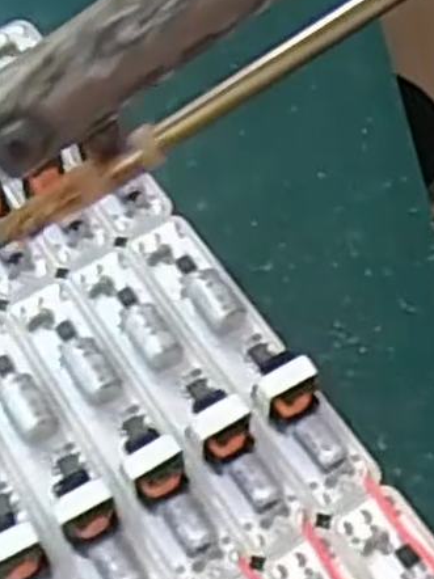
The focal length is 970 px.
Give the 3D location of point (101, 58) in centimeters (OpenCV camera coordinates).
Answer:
(-1.5, -3.0, 12.5)

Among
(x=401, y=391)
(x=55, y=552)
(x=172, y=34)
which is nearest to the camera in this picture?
(x=172, y=34)

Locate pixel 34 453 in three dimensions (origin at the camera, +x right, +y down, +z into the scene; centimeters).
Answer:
(-3.6, 3.3, 19.1)

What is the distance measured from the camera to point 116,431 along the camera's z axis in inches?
7.66

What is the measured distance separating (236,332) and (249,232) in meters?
0.027

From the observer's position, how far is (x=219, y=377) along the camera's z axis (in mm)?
200

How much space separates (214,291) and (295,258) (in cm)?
2.6

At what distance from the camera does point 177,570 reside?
0.180 meters

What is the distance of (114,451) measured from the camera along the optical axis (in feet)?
0.633

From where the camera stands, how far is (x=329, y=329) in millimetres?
209

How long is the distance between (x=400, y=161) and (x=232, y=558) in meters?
0.102

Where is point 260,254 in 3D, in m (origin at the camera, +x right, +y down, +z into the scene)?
(0.010, -0.008, 0.219)

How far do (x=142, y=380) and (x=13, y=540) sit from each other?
0.044 metres

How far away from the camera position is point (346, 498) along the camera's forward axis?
18.7 centimetres

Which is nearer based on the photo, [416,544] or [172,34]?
[172,34]

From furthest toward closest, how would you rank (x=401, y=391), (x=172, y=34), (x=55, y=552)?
(x=401, y=391) > (x=55, y=552) > (x=172, y=34)

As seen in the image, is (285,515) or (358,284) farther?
(358,284)

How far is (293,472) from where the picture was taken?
0.624 ft

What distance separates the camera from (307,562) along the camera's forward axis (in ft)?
0.593

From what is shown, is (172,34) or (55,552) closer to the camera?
(172,34)

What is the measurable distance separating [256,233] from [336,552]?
0.242ft

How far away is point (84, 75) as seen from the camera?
0.411ft
